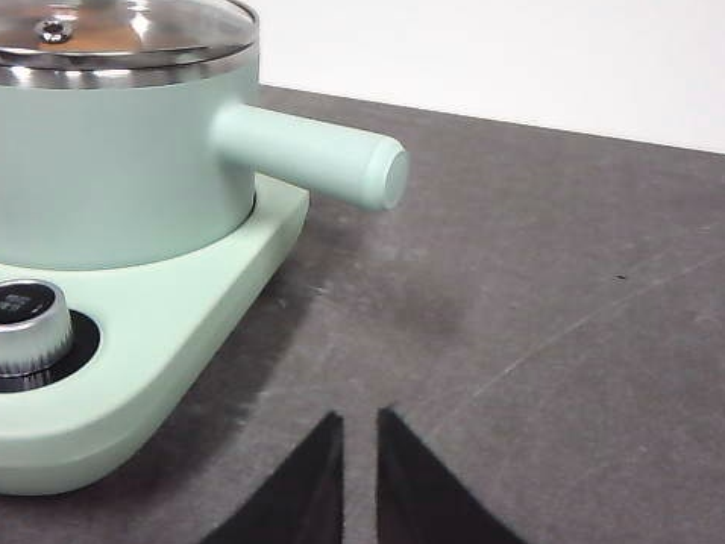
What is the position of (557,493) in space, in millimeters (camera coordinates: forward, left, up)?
(287, -81, -93)

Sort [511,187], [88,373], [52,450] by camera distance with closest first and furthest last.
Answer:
[52,450] < [88,373] < [511,187]

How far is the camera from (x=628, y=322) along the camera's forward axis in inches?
15.90

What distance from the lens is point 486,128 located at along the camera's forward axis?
69.2cm

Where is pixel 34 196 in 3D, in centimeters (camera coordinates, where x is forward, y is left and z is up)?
(27.7, 13.3, 3.1)

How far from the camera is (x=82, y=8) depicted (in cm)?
27.8

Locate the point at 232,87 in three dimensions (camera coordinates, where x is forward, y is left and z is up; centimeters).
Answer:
(30.0, 5.7, 8.1)

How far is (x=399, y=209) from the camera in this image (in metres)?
0.51

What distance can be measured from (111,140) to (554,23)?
0.52 m

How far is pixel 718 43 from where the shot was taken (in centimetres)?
63.8

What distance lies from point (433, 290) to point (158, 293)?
181mm

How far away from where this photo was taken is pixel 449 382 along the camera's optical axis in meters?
0.34

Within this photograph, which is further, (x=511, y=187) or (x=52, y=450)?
(x=511, y=187)

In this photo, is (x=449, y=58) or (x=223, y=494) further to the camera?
(x=449, y=58)

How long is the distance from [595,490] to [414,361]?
0.348 feet

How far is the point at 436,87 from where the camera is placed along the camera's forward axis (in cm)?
71.9

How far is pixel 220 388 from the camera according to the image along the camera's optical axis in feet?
1.06

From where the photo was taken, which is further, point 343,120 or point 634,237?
point 343,120

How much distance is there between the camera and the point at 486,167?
599 millimetres

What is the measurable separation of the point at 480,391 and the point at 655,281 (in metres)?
0.18

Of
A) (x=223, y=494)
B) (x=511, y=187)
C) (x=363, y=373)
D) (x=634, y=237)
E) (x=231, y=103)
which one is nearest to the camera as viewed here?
(x=223, y=494)

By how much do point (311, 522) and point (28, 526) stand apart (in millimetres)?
211

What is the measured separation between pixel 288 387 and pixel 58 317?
119 millimetres
